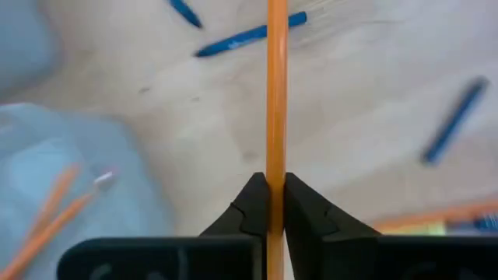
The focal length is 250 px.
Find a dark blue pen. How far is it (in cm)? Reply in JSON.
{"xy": [475, 92], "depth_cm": 19.8}
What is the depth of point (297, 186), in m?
0.090
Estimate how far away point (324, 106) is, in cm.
20.2
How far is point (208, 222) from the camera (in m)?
0.217
